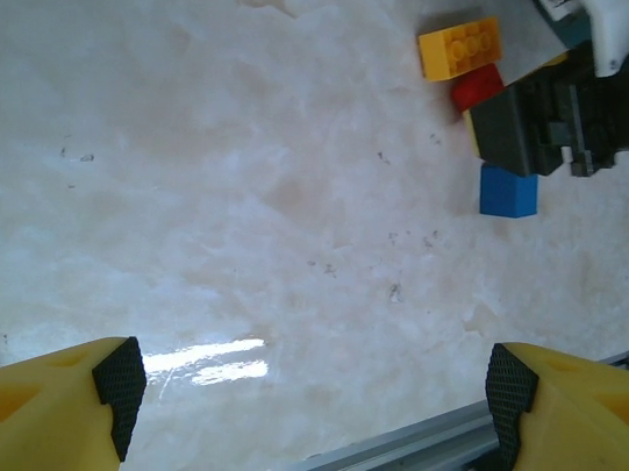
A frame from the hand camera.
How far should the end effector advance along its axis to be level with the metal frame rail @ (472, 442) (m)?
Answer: Roughly 0.197 meters ahead of the tips.
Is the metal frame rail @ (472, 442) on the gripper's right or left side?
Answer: Right, judging by the image.
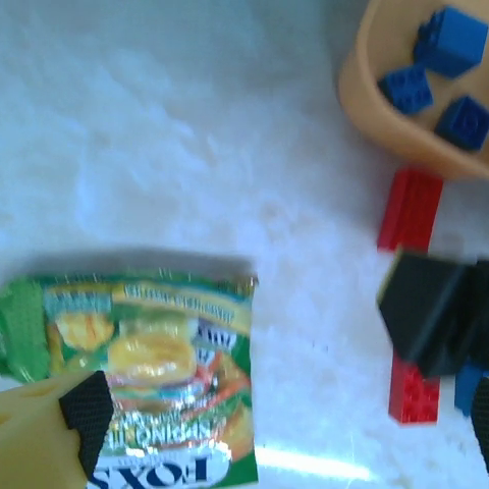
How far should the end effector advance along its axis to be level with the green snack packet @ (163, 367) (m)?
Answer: Roughly 0.118 meters ahead of the tips.
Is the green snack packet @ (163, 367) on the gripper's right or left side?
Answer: Left, judging by the image.
